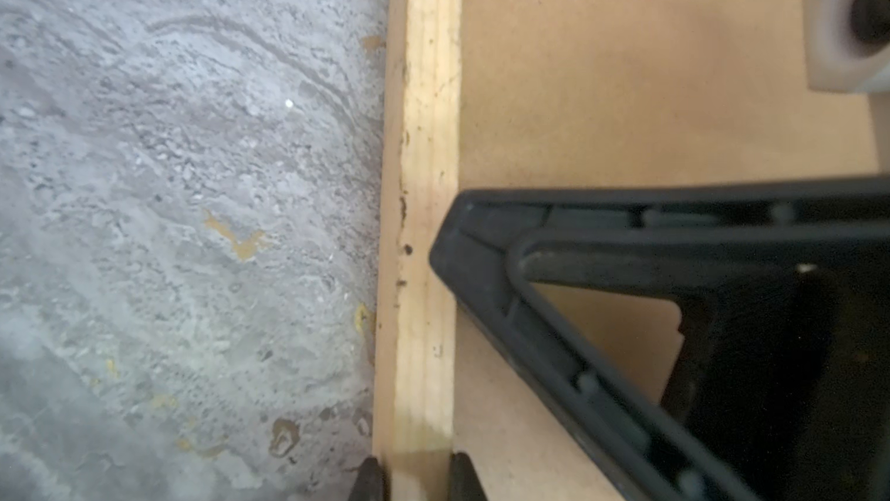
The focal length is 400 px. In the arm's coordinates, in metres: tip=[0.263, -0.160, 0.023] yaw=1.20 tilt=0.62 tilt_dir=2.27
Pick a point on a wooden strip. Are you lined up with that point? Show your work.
Wooden strip: at (412, 441)
Spot straight below the gripper: (394, 453)
Offset right in the picture ~ -0.005 m (as if seen from straight overhead; perspective puts the point's pixel right of the landing spot)
Offset up in the picture ~ 0.014 m
Picture right, in the arm's axes = (cos(yaw), sin(yaw)) = (cos(1.20), sin(1.20)) = (0.362, 0.932)
Picture up, in the arm's axes = (-sin(yaw), cos(yaw)) = (-0.932, 0.362)
Move = offset right * picture right + offset up * picture up = -0.005 * (0.362, 0.932) + 0.014 * (-0.932, 0.362) = (-0.015, 0.000) m
Target = tip + move = (0.263, -0.160) + (-0.015, 0.000) = (0.248, -0.160) m
Distance to move = sqrt((-0.015)**2 + 0.000**2) = 0.015 m
Lined up (within 0.02 m)? 0.015 < 0.02, so yes
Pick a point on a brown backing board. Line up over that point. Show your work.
Brown backing board: at (635, 76)
Spot straight below the gripper: (394, 453)
Offset right in the picture ~ 0.074 m
Offset up in the picture ~ 0.104 m
Picture right, in the arm's axes = (cos(yaw), sin(yaw)) = (cos(1.20), sin(1.20)) = (0.362, 0.932)
Picture up, in the arm's axes = (-sin(yaw), cos(yaw)) = (-0.932, 0.362)
Move = offset right * picture right + offset up * picture up = 0.074 * (0.362, 0.932) + 0.104 * (-0.932, 0.362) = (-0.070, 0.107) m
Target = tip + move = (0.263, -0.160) + (-0.070, 0.107) = (0.193, -0.053) m
Distance to move = sqrt((-0.070)**2 + 0.107**2) = 0.128 m
Already lined up (within 0.02 m)? 0.128 >= 0.02, so no
